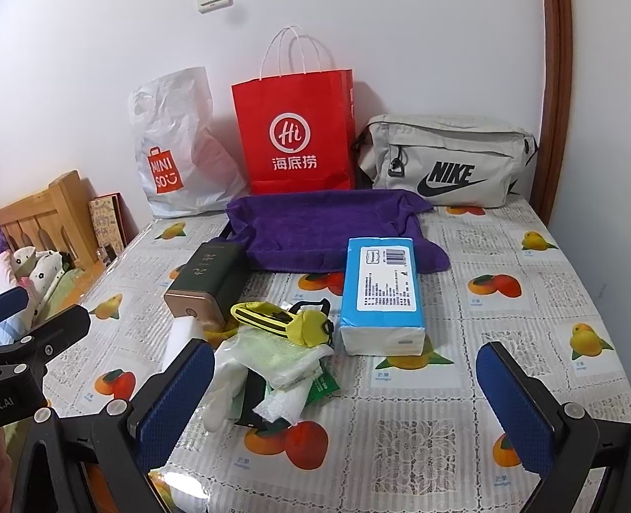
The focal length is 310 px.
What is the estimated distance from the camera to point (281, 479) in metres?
0.23

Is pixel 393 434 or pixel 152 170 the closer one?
pixel 393 434

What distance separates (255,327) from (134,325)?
0.23 metres

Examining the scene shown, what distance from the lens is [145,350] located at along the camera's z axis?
37.1 cm

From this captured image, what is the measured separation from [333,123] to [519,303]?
0.46 meters

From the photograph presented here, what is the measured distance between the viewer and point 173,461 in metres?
0.24

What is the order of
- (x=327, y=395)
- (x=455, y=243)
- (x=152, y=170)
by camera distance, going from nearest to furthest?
1. (x=327, y=395)
2. (x=455, y=243)
3. (x=152, y=170)

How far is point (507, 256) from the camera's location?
1.448 feet

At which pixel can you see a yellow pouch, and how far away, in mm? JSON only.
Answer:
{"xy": [284, 321], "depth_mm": 310}

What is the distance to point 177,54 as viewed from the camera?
0.61m

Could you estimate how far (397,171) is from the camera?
1.905 ft

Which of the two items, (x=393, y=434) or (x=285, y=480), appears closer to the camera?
(x=285, y=480)

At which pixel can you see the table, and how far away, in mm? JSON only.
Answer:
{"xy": [515, 314], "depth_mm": 344}

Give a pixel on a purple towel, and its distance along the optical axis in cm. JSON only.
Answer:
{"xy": [325, 228], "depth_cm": 56.3}

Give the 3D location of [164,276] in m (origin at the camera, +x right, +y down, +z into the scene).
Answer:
(-0.273, 0.036, 0.509)

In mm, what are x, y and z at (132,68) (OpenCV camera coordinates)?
(-532, -519, 637)

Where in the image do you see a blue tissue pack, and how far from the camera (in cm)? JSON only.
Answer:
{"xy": [382, 294], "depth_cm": 33.5}

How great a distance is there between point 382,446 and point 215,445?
16.7 centimetres

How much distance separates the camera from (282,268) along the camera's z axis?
0.47 metres

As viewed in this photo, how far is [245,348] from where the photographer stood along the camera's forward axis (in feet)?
1.00

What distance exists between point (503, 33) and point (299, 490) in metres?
0.88
